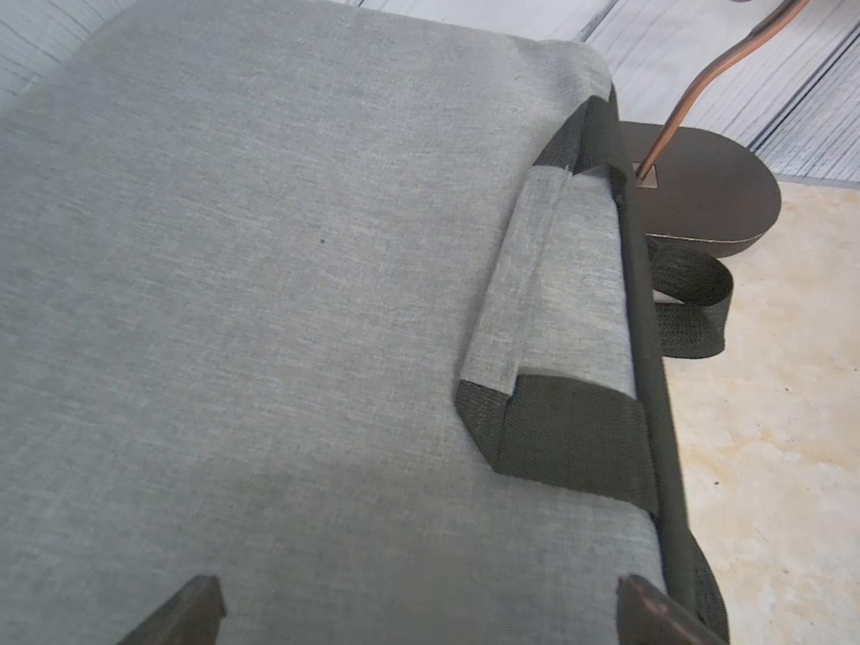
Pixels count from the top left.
Is the fabric-wrapped handle near [556, 279] within 0.05 m of the gripper's line of approach?
No.
Sideways distance, fingertips to the laptop bag near [189, 294]? Report lengths in meters.
Left by 0.081 m.
how much up/down does the arm need to go, in the gripper's frame, to face the laptop bag near [189, 294] straight on
Report lengths in meters.
Up by 0.038 m.
how far do the fingers have to go forward to get to the fabric-wrapped handle near [556, 279]
Report lengths in meters.
Approx. 0.095 m.
How much does the wrist need to advance for the fingertips to be even with the laptop bag near [189, 294]? Report lengths in meters.
Approx. 0.085 m.
